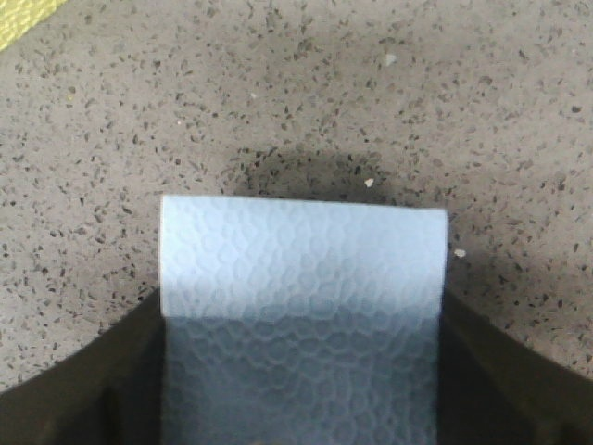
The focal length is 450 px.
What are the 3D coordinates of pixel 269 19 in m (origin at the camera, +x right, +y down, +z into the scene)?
(-0.010, -0.063, 0.159)

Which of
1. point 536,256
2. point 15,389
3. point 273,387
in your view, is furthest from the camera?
point 536,256

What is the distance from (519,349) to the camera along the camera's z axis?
0.268ft

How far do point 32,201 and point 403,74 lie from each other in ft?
0.44

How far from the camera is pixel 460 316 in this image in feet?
0.31

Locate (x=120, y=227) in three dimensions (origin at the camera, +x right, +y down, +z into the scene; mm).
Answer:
(-60, 9, 156)

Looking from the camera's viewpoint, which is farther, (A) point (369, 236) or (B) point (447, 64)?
(B) point (447, 64)

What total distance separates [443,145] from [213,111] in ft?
0.26

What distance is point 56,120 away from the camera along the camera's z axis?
0.16 metres

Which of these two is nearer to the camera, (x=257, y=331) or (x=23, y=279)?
(x=257, y=331)

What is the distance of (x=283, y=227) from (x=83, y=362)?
4.3 centimetres

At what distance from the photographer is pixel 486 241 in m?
0.15

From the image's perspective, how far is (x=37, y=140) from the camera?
15.9 cm

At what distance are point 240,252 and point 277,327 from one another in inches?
0.67

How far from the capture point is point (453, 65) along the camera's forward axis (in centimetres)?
15.5

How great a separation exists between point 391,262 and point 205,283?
3.8 cm

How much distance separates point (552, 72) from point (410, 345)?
113 millimetres

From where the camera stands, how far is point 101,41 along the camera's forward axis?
0.16m

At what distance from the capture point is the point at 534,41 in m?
0.15

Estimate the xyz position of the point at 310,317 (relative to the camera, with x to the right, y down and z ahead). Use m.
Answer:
(0.003, 0.024, 0.092)

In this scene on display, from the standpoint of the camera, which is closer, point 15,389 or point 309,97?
point 15,389

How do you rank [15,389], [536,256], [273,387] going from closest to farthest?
[15,389] → [273,387] → [536,256]

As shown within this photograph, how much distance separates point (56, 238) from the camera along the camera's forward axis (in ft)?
0.51
